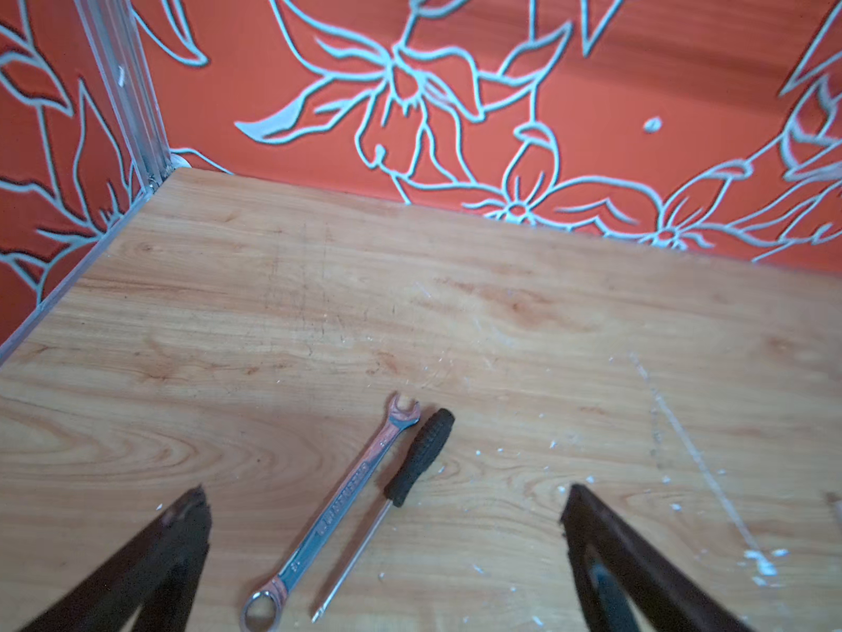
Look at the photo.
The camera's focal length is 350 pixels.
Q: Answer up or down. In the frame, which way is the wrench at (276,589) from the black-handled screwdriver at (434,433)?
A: down
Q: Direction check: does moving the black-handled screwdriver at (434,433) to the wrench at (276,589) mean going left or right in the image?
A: left
